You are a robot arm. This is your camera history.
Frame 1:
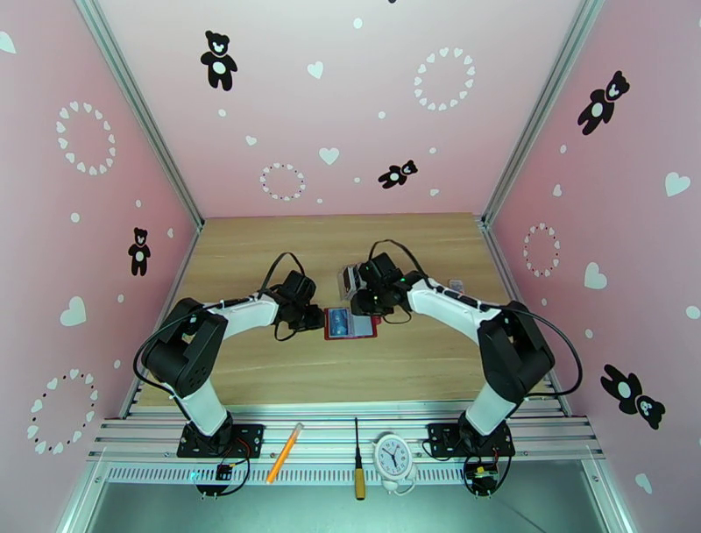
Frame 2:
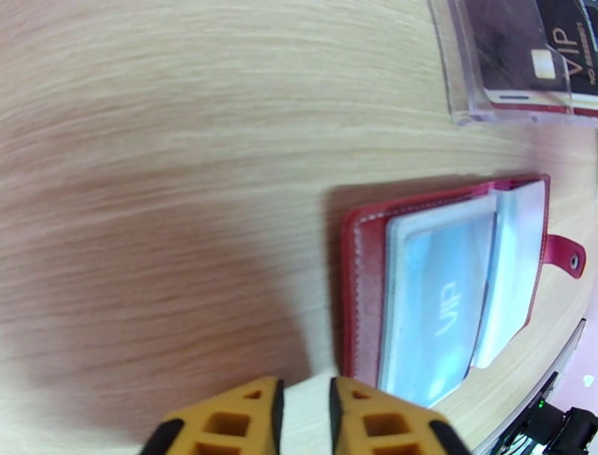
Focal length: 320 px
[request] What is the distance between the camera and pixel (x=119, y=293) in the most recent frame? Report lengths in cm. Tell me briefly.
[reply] Looks like 6.6cm.
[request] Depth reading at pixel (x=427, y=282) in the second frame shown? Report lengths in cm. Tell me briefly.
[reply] Close to 9.3cm.
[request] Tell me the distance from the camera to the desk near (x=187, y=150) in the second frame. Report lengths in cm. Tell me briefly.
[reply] About 6.7cm.
